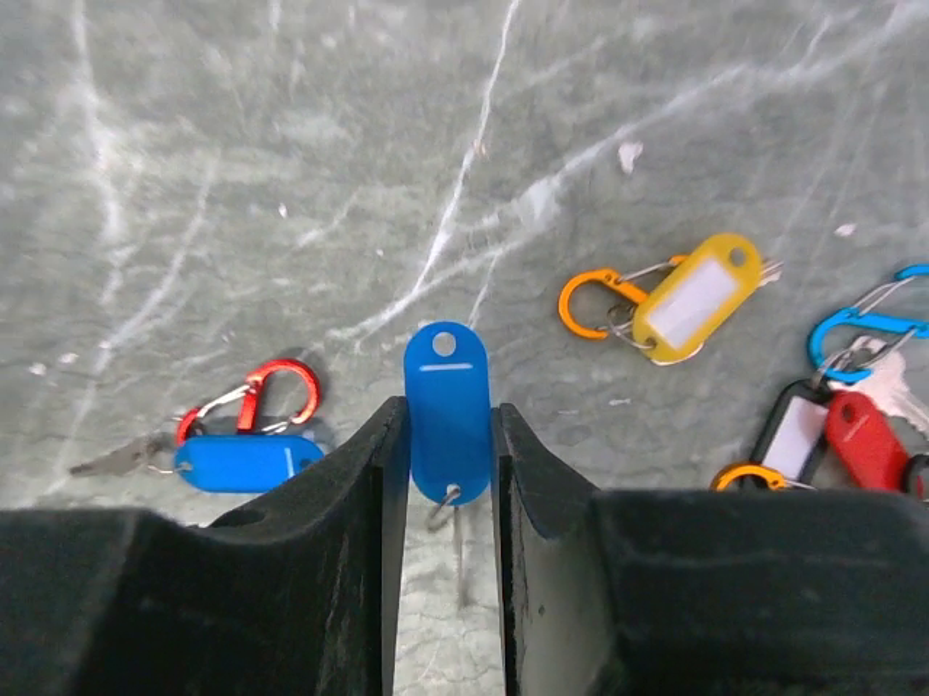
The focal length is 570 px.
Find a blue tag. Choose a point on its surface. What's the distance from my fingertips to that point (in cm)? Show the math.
Where the fingertips would meet: pixel (463, 408), depth ≈ 14.9 cm
Blue tag: pixel (214, 463), depth ≈ 18.0 cm
Forward = object depth − fingertip depth = 18.0 − 14.9 = 3.1 cm
Right of the fingertips ≈ -8.0 cm
Down from the fingertips ≈ 2.1 cm
Straight-line distance = √(forward² + right² + down²) = √(3.1² + (-8.0)² + 2.1²) = 8.8 cm
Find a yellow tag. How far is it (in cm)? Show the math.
Position in the image: (701, 293)
Opposite edges: (672, 272), (722, 322)
Size in the image = √((722 − 672)² + (322 − 272)²) = 71 px
Actual size ≈ 2.2 cm
Distance = focal length × actual size / size in the image = 570 × 2.2 / 71 = 17.7 cm
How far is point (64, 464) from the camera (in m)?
0.189
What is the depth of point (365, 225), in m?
0.188
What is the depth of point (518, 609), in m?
0.074
